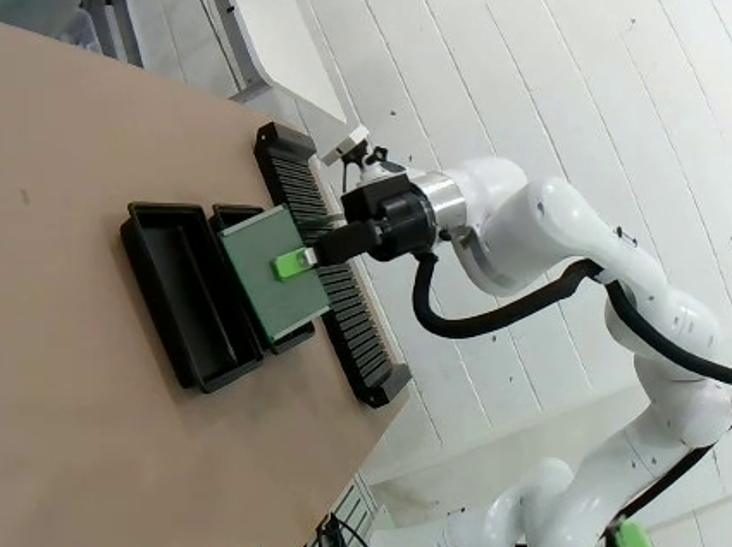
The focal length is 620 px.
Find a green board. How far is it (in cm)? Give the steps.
Position in the image: (283, 303)
Edges: (250, 219), (302, 324)
Size in the image = √((302 - 250)² + (324 - 219)²) = 117 px
Real size ≈ 11.7 cm
Distance = focal length × real size / size in the image = 620 × 11.7 / 117 = 62.0 cm
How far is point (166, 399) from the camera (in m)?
0.512
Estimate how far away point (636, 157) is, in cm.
203.4
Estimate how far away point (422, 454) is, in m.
2.284
